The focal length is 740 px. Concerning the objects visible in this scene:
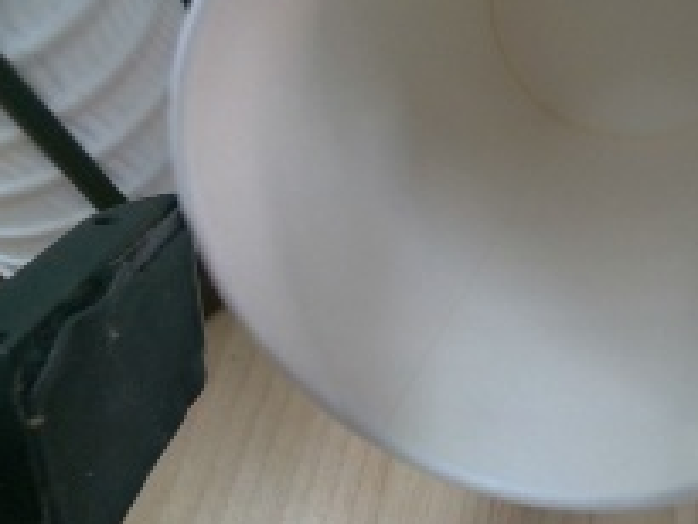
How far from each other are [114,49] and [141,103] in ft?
0.049

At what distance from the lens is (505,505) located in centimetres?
16.8

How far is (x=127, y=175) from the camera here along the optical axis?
17.9 cm

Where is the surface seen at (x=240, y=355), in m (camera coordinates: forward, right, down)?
(0.204, -0.028, 0.025)

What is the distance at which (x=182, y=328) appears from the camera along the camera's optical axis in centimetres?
9.5

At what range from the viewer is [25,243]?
0.189 meters

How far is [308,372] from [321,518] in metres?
0.095

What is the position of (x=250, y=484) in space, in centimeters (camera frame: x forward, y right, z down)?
(18.6, -2.3, 5.4)

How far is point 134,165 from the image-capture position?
179 mm

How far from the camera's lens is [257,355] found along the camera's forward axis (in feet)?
0.667

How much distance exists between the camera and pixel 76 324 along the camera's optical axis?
0.077m

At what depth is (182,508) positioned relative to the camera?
187 mm

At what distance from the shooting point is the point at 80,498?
80 millimetres

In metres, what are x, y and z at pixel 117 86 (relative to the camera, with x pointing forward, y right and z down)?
(0.167, -0.049, -0.038)
